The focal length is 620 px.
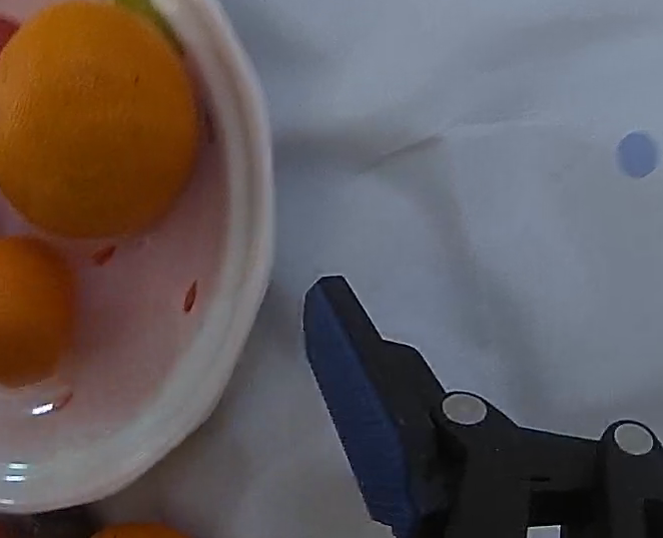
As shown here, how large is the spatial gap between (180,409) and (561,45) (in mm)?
130

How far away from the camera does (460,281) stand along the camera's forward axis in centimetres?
14.8

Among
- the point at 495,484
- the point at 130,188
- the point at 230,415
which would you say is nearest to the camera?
the point at 495,484

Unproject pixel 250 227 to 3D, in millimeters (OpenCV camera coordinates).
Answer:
(-20, -10, 150)

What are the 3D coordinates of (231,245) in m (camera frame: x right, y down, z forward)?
(-0.025, -0.006, 0.154)

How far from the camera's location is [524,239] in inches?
5.62

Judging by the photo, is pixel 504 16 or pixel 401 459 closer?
pixel 401 459

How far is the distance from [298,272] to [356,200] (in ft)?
0.076

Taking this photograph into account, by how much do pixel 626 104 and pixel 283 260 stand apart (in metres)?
0.095

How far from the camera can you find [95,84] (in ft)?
0.418

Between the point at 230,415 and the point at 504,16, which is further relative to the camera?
the point at 230,415

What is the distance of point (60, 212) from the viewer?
0.460 feet

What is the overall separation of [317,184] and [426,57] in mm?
42

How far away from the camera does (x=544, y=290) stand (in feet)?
0.466

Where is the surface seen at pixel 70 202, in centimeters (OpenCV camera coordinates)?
(-6.2, -1.5, 13.7)

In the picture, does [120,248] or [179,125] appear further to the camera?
[120,248]

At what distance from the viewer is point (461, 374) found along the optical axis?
0.149 meters

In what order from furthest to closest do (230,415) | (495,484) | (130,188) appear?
1. (230,415)
2. (130,188)
3. (495,484)

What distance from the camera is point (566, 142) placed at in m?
0.139

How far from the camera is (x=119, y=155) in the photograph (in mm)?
134

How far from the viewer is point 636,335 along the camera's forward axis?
0.136 meters

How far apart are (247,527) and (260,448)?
2.4 centimetres
